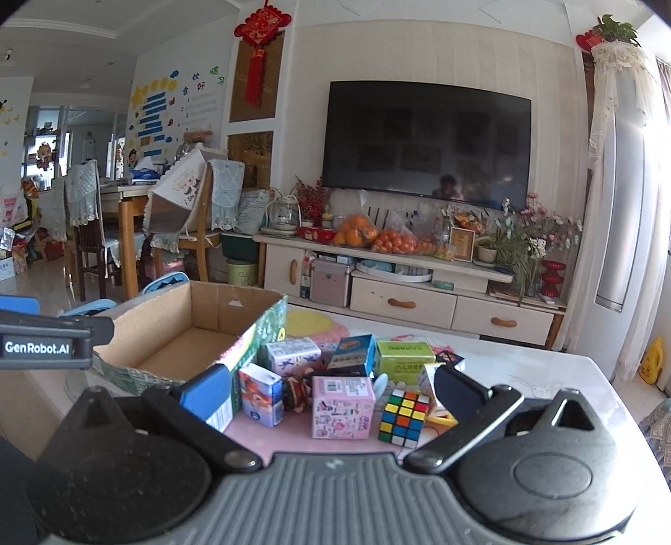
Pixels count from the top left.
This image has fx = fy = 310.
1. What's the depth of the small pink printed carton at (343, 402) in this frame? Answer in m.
0.328 m
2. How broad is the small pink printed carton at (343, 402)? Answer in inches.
2.7 in
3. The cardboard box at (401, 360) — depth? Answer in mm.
423 mm
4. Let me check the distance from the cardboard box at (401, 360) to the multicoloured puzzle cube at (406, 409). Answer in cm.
9.2 cm
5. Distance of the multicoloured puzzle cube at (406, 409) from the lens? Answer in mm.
342 mm
